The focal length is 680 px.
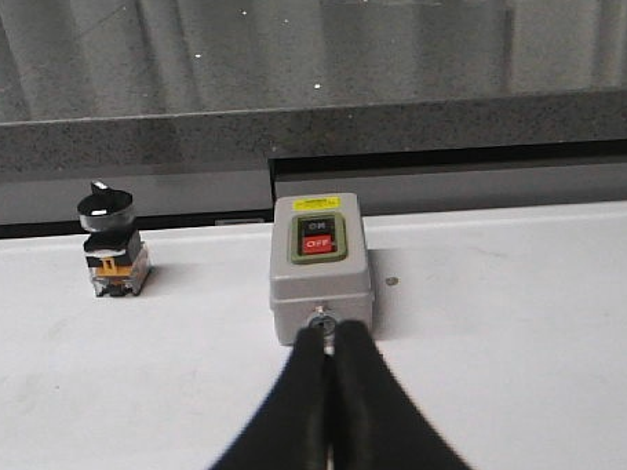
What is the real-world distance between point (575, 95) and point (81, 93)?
1.237 ft

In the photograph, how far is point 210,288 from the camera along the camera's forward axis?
461 millimetres

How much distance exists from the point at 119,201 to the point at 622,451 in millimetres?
315

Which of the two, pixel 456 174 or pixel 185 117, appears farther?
pixel 456 174

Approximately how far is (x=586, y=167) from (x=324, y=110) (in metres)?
0.208

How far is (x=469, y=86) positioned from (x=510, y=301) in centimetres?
16.9

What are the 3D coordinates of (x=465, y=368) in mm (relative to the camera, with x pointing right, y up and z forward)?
(83, -73, 375)

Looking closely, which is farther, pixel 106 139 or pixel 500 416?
pixel 106 139

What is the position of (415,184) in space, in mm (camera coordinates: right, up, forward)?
(80, 40, 525)

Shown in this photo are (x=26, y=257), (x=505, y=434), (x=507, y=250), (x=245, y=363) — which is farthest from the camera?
(x=26, y=257)

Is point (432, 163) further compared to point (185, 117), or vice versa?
point (432, 163)

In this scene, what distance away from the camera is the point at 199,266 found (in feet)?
1.596

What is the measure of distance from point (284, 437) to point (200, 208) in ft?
1.555

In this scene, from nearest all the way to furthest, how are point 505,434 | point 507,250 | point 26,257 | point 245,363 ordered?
point 505,434 → point 245,363 → point 507,250 → point 26,257

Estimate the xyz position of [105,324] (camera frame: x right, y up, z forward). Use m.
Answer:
(-0.131, -0.056, 0.436)

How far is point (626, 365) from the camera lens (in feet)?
1.202

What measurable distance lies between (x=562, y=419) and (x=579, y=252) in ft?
0.524

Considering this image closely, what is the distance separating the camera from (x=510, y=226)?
503 millimetres

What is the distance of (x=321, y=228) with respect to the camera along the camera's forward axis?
416 millimetres

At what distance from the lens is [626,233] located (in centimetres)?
48.0

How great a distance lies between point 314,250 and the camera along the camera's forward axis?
0.395m

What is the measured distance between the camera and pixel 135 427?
35.9 cm

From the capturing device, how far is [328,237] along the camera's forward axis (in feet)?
1.330
